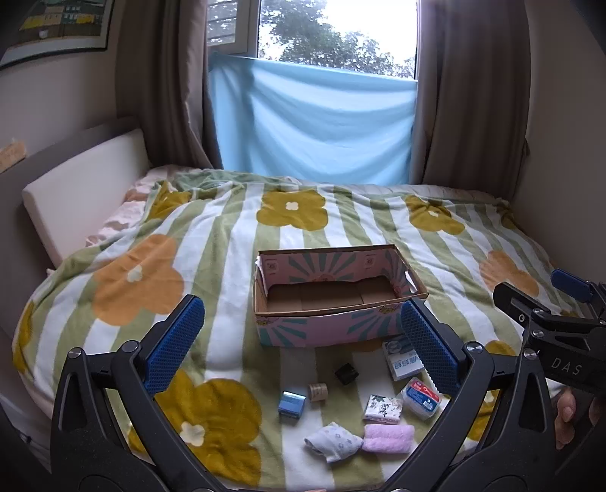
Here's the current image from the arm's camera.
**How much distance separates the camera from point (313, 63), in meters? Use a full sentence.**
From the lens, point (313, 63) is about 0.958 m away.

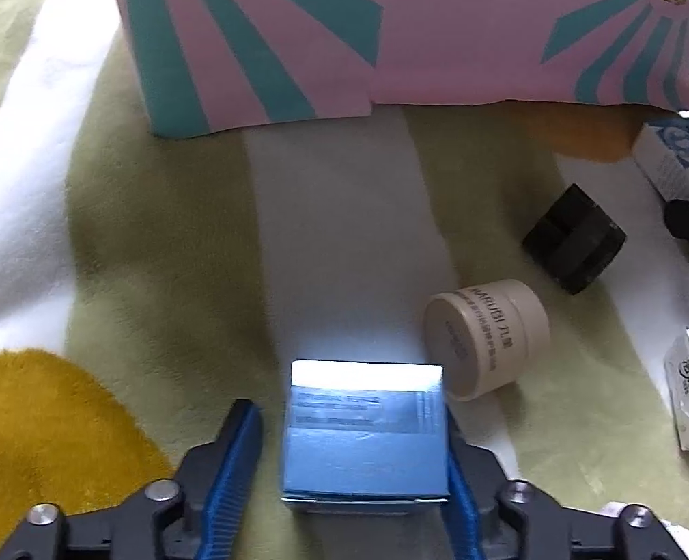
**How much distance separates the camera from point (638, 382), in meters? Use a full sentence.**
From the lens, point (638, 382) is about 0.135 m away.

